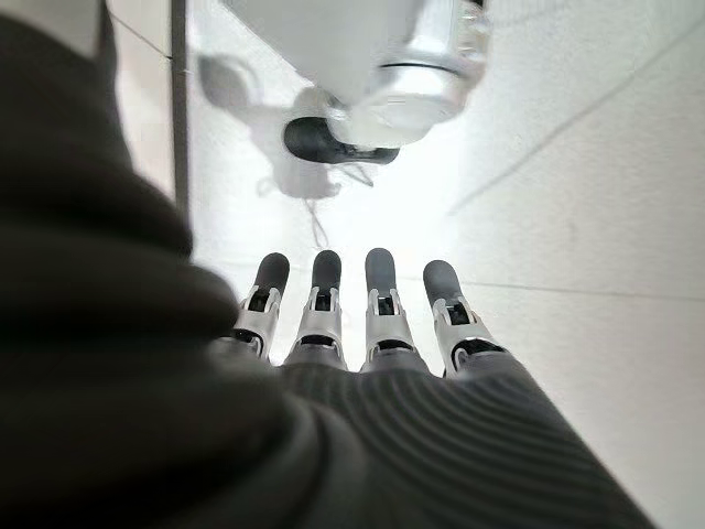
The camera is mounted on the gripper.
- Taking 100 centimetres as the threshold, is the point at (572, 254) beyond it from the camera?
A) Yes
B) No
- B)
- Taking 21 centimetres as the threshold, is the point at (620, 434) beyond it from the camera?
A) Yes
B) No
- A)
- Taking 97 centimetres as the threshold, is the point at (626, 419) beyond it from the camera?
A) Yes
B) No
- B)
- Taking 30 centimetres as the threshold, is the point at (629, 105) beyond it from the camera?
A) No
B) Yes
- B)
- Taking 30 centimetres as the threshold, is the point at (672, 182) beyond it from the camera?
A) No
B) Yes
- B)
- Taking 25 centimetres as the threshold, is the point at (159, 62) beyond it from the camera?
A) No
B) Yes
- B)
